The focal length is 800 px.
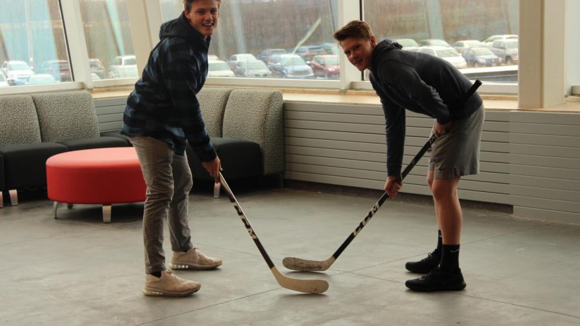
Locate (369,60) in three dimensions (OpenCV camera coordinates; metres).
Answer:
(0.38, -0.48, 3.77)

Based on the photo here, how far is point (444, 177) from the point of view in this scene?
383 centimetres

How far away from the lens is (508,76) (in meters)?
6.34

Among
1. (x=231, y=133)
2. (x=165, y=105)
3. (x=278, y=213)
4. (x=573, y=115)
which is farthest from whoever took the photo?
(x=231, y=133)

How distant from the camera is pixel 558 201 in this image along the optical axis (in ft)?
17.4

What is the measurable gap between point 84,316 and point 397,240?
2099 millimetres

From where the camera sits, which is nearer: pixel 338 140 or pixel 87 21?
pixel 338 140

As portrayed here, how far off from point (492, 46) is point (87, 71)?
4838 mm

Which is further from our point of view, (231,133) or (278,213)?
(231,133)

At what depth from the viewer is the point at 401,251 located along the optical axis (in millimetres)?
4742

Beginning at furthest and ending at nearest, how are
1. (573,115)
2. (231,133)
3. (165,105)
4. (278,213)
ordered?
1. (231,133)
2. (278,213)
3. (573,115)
4. (165,105)

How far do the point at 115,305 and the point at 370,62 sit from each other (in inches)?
67.3

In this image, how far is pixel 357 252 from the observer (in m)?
4.73

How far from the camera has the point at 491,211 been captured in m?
5.77

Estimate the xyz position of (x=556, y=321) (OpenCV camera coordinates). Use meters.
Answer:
(1.14, 0.68, 3.41)

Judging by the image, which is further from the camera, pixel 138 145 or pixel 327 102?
pixel 327 102

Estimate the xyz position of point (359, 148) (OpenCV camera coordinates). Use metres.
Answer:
(0.57, -0.12, 6.62)

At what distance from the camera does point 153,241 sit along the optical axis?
13.0ft

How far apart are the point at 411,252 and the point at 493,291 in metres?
0.91

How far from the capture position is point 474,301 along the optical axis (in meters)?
3.71

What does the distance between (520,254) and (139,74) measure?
217 inches

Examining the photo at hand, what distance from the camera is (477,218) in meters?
5.57

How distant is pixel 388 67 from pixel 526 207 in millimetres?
2305
